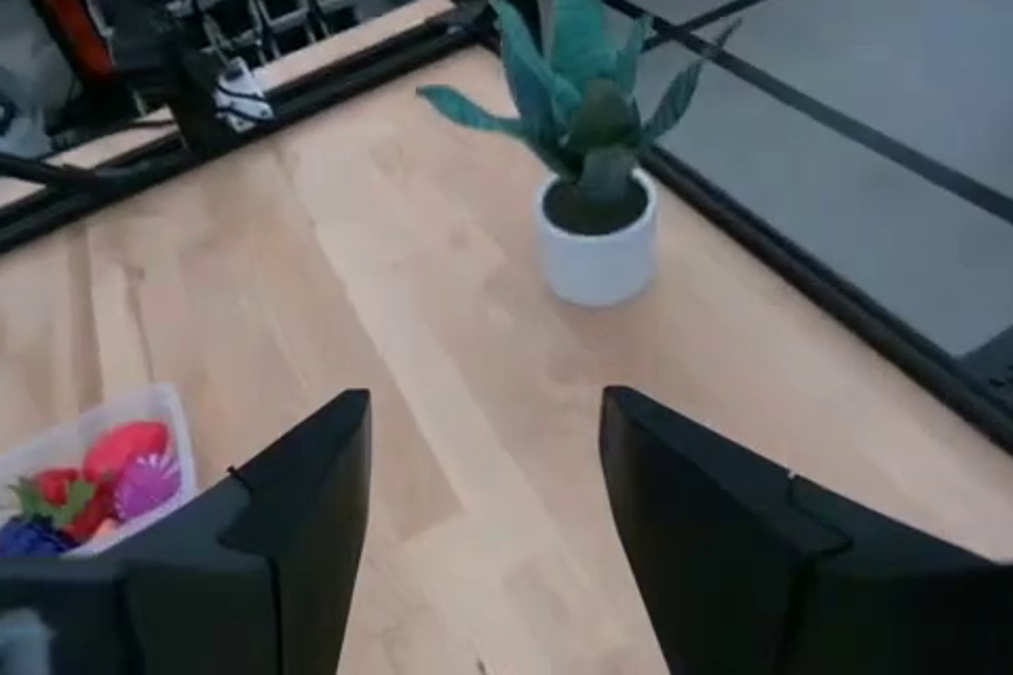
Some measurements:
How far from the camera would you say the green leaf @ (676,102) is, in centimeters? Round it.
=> 44cm
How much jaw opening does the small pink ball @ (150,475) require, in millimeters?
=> 47mm
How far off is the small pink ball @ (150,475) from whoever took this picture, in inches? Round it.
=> 19in
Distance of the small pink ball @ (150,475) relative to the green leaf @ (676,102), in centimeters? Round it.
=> 44cm
